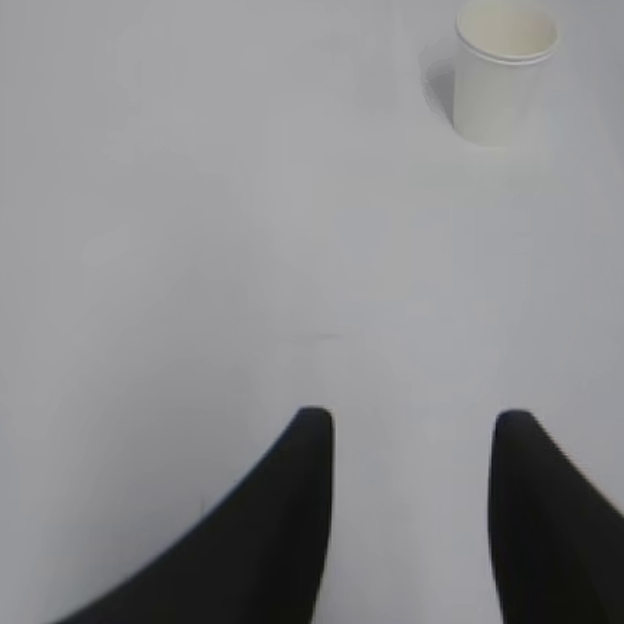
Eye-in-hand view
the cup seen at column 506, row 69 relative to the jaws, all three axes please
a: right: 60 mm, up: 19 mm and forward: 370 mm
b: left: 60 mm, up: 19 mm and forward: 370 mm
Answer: a
